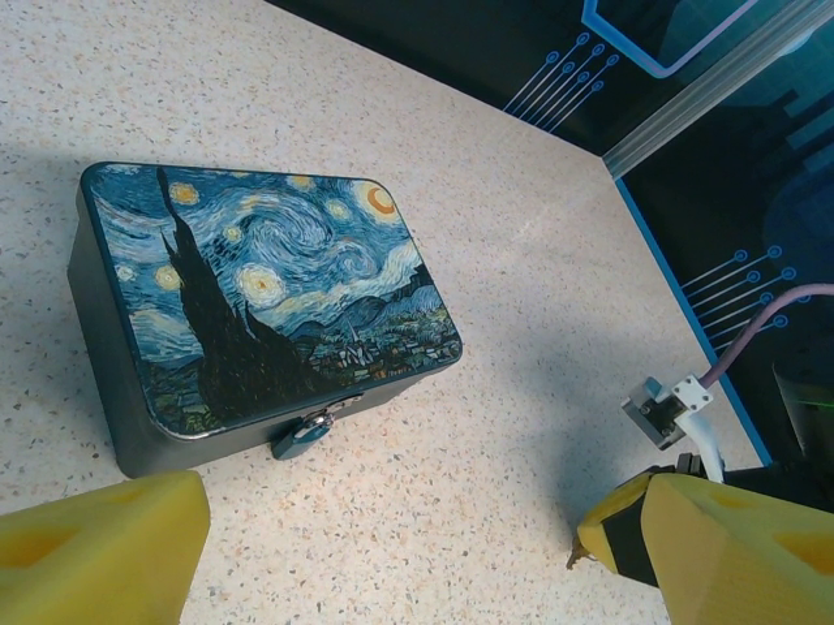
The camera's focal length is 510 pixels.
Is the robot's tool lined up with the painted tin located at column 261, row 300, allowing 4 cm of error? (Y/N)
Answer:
N
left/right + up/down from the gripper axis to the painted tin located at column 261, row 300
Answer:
Left by 7.5 cm / down by 2.7 cm
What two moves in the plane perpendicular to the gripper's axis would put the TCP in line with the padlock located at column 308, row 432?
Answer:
Left by 6.0 cm / down by 10.3 cm
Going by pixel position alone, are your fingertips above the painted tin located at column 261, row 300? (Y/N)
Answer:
N
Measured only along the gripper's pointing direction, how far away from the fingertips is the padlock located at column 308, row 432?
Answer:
Roughly 13.8 cm
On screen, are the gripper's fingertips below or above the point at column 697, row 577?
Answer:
Above
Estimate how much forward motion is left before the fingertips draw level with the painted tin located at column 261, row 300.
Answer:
Roughly 13.9 cm
